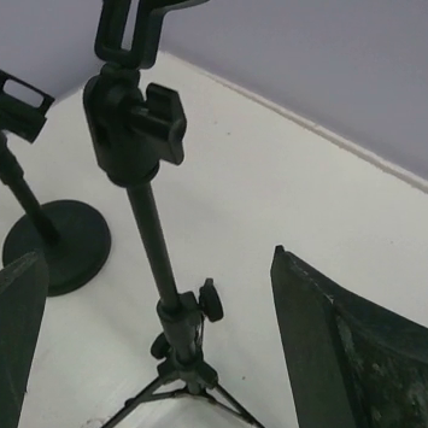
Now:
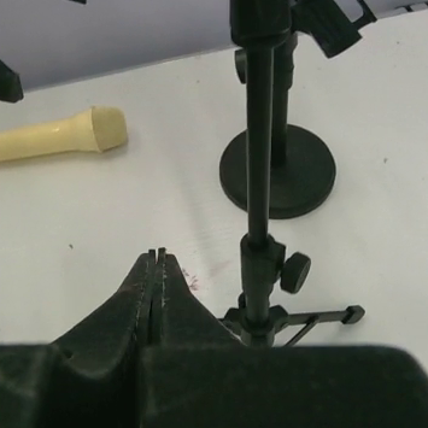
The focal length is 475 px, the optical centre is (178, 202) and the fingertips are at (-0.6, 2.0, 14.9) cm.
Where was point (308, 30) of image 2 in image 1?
[4, 127]
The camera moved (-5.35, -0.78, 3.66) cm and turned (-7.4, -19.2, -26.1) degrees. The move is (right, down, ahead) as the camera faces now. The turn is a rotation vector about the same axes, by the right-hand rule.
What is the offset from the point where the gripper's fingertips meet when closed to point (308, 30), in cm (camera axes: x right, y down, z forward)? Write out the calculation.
Match in image 1: (4, 127)
Lens distortion: small
Corrected for the turn = (4, 127) rotated by (7.4, 19.2, 26.1) degrees = (225, 36)
Shift in x = 225 − 308 = -83 px
Pixels from centre = 225 − 178 = 47 px
Depth = (focal length × move right − pixels from centre × move ahead) / shift = (475 × (-5.35) − 47 × 3.66) / (-83) = (-2541.25 − 172.02) / (-83) = -2713.27 / (-83) = 32.7 cm
Right of the camera = (x − centre x) × depth / focal length = (308 − 178) × 32.7 / 475 = 8.9 cm
Down from the camera = (y − centre y) × depth / focal length = (30 − 202) × 32.7 / 475 = -11.8 cm
Offset = (right, down, depth) − fingertips = (8.9, -11.8, 32.7) − (-0.6, 2.0, 14.9) = (9.5, -13.8, 17.8) cm
Between the fingers? no
